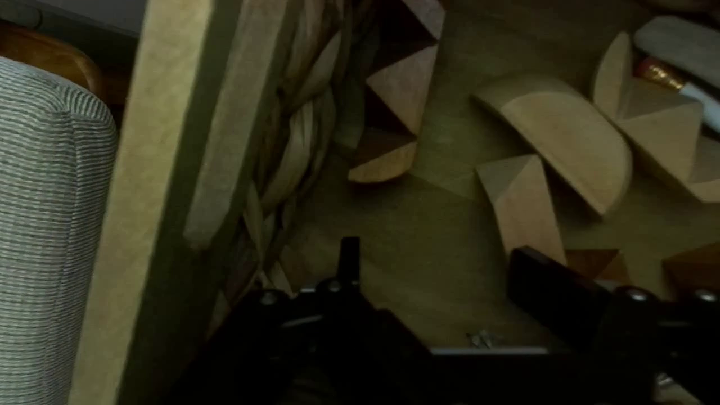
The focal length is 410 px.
The spot at pixel (220, 44) is how far from the camera? Give it in mm. A rough figure will do. -> 76
What is the distance between the camera and the spot at pixel (511, 327)? Give it in mm. A rough figure will do. -> 189
Work out how far the spot at pixel (386, 292) is from the camera's viewpoint. Give it in mm. A rough figure will do. -> 194
depth of the spot at pixel (313, 124)
Give it in mm. A rough figure will do. -> 143
